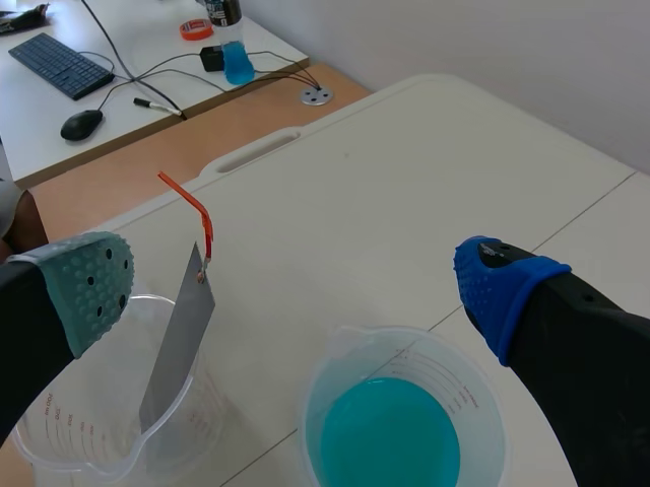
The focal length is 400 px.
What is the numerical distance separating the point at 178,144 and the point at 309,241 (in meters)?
0.570

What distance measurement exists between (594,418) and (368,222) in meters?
0.298

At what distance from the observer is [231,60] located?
2.911ft

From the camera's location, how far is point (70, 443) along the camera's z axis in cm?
21.2

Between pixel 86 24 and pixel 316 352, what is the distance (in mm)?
1352

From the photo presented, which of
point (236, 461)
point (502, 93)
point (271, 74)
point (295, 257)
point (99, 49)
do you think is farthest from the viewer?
point (99, 49)

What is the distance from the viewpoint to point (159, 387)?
201mm

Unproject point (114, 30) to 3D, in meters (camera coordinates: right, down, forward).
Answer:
(-0.628, -0.611, 1.135)

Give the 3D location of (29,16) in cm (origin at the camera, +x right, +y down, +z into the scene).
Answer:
(-91.9, -68.7, 119.7)

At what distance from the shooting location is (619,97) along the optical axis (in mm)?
484

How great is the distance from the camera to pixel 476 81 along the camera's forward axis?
2.102ft

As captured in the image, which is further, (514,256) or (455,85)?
(455,85)

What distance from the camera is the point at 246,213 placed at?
14.94 inches

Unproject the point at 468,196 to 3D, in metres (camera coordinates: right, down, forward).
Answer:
(0.129, -0.042, 0.373)

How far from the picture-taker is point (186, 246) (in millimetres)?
360

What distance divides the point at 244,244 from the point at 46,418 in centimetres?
19.1

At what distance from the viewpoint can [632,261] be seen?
316 mm

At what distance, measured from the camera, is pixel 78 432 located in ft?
0.731

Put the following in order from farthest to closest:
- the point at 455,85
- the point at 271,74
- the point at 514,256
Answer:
the point at 271,74 → the point at 455,85 → the point at 514,256

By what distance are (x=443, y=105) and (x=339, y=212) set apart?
0.660ft

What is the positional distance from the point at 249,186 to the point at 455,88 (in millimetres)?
279

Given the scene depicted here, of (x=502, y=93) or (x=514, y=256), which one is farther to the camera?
(x=502, y=93)
